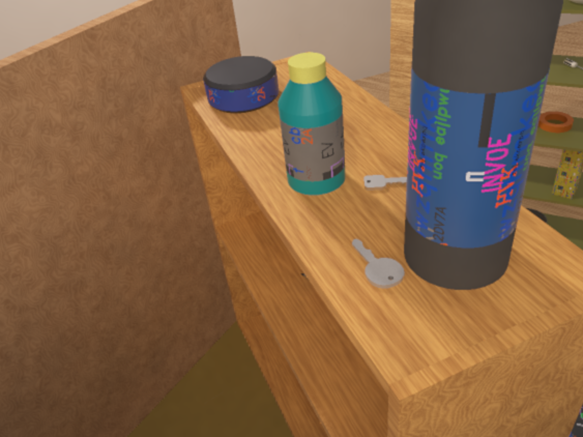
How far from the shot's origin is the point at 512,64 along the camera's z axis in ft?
0.922

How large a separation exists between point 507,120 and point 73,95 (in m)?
0.502

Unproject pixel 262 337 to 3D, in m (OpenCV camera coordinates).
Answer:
(-0.049, 0.201, 0.930)

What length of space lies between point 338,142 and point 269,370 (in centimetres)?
51.8

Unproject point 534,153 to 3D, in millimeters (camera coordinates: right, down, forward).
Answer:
(1188, -316, 2688)

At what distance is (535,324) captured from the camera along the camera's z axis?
0.355m

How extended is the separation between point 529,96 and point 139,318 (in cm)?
68.4

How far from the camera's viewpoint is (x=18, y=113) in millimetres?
583

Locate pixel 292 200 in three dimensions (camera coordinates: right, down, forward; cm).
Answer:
(0.1, -1.6, 48.5)

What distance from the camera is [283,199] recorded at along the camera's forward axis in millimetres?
488

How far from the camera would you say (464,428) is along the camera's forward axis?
0.383 meters

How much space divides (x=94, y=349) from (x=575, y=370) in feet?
2.030

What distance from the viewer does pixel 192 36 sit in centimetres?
75.4

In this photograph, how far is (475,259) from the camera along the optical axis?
366 millimetres

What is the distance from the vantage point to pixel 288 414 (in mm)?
812

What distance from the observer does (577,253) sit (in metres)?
0.401
